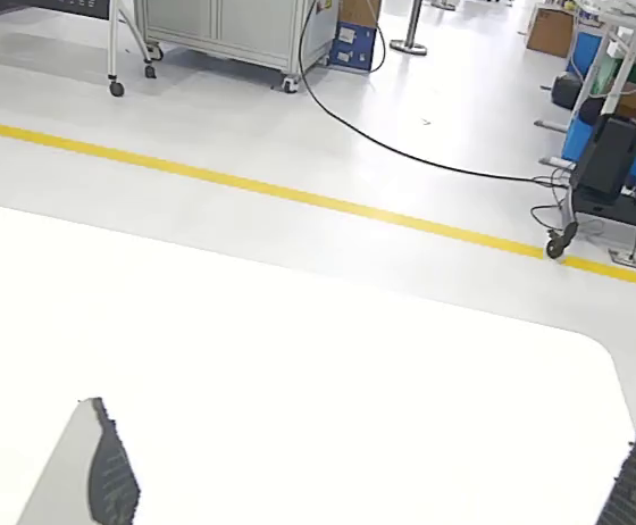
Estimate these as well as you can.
**Is the spot at pixel x=384, y=150 more distant from the camera than 5 metres? Answer yes or no.**
no

**Could you check which is nearer to the camera, the spot at pixel x=611, y=288 or the spot at pixel x=36, y=427?**
spot at pixel x=36, y=427

**What's the distance from my viewpoint to the spot at pixel x=549, y=208? (Unit: m) Round it. Leave out the unit.**
2.5

**Which sits further from the lens, the spot at pixel x=337, y=365 or the spot at pixel x=183, y=242?**
spot at pixel x=183, y=242

**For this image, determine the depth of the spot at pixel x=379, y=60. (Unit: m) Round it. Leave out the unit.**
4.2

**How far apart, point to point, are the spot at pixel x=183, y=242 and the spot at pixel x=379, y=60? (Unit: m) Round it. Leave out the unit.**
2.8

